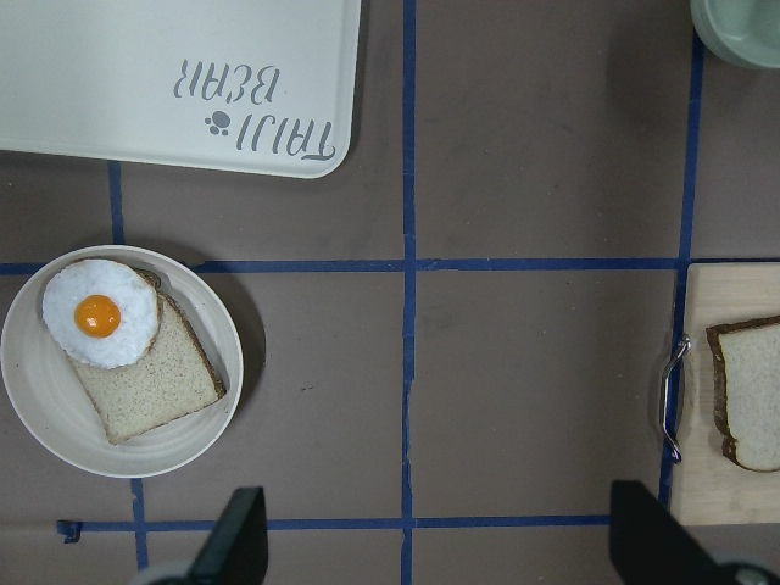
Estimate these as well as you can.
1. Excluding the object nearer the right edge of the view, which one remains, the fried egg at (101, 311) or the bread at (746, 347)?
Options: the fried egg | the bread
the fried egg
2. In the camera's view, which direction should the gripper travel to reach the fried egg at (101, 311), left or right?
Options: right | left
left
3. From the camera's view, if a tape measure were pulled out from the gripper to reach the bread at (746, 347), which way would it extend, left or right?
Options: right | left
right
